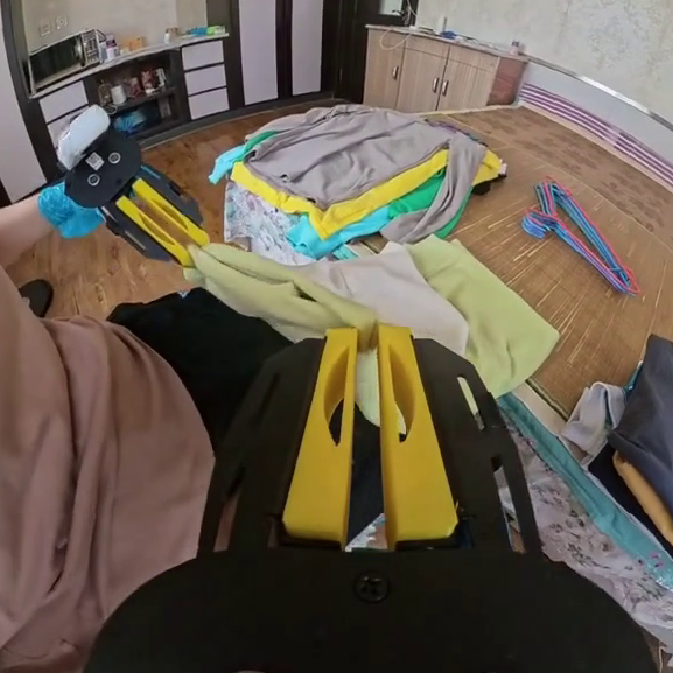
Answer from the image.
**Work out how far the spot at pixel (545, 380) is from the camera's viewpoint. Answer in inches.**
19 in.

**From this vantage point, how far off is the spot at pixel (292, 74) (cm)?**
271 cm.

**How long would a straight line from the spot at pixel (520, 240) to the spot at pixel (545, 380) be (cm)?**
41 cm.

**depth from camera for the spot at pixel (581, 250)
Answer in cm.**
70 cm.

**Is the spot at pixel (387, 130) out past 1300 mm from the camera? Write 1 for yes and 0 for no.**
0

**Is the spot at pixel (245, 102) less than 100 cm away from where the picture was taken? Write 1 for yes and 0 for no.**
0

